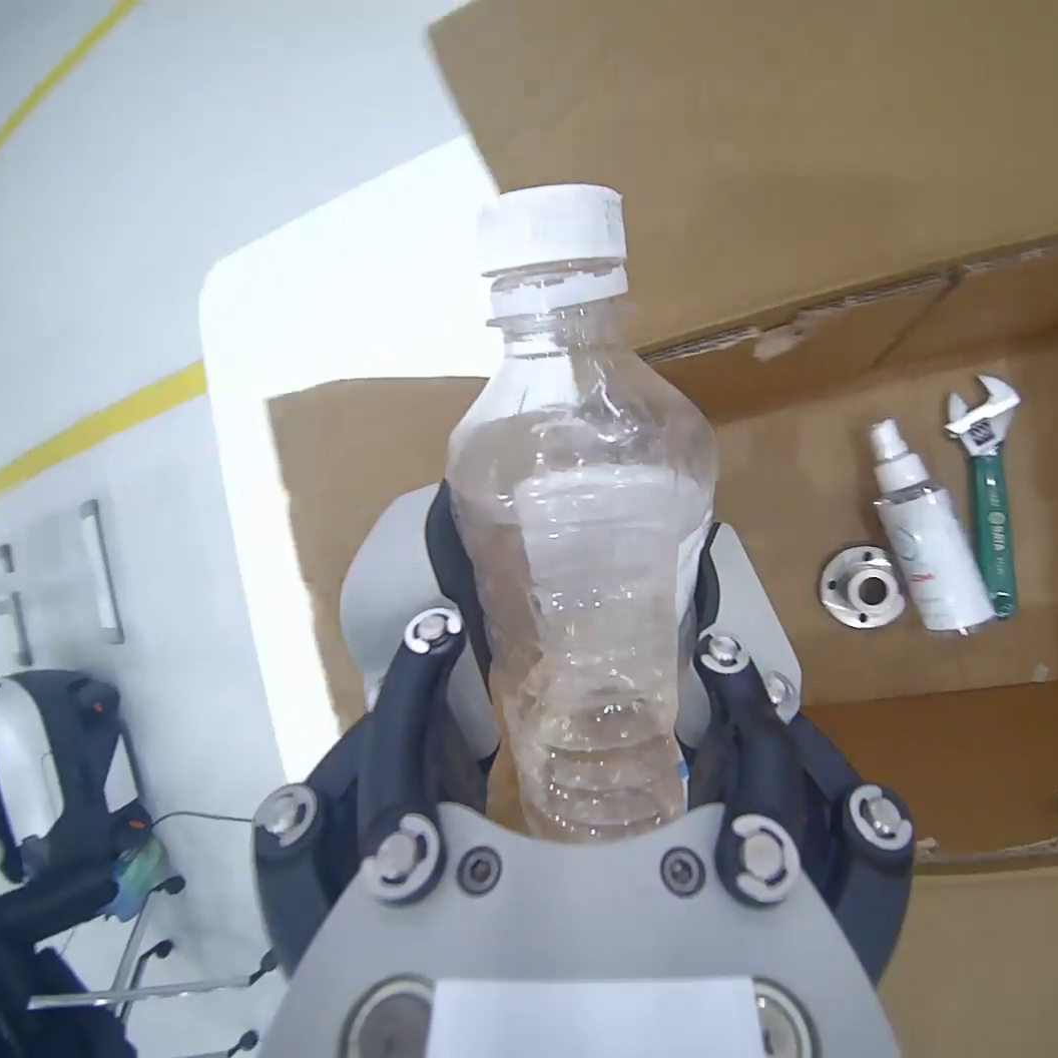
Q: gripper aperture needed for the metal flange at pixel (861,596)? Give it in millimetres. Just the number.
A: 48
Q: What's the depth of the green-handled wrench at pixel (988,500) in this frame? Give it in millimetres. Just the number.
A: 290
